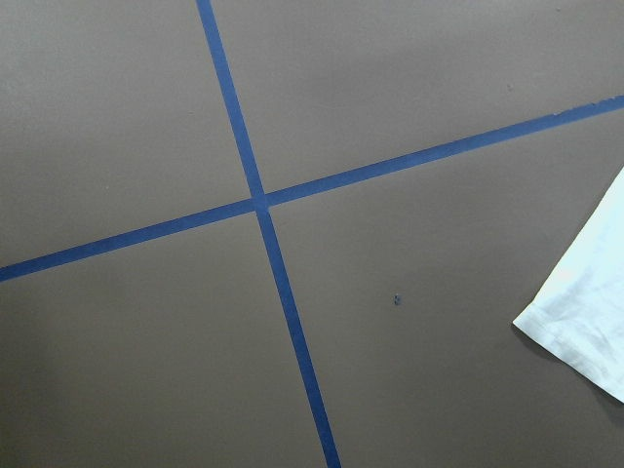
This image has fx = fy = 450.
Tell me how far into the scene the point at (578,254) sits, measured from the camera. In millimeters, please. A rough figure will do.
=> 344 mm
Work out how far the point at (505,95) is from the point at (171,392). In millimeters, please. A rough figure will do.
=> 337 mm
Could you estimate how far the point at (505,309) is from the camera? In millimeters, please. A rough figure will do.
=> 345 mm
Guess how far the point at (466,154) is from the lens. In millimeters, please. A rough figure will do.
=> 343 mm
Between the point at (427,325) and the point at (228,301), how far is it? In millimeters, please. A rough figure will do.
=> 151 mm
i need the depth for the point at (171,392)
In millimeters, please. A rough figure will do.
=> 340 mm
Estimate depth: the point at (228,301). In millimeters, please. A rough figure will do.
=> 340 mm
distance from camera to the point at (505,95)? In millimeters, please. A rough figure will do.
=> 344 mm
